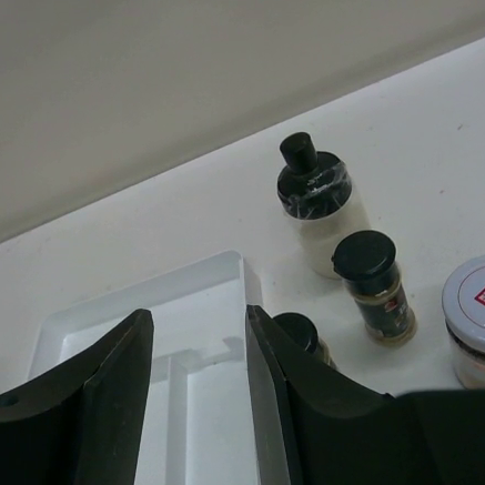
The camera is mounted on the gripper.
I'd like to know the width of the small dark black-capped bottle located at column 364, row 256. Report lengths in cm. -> Roughly 3 cm.
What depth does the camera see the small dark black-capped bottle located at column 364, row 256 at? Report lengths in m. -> Roughly 0.29 m.
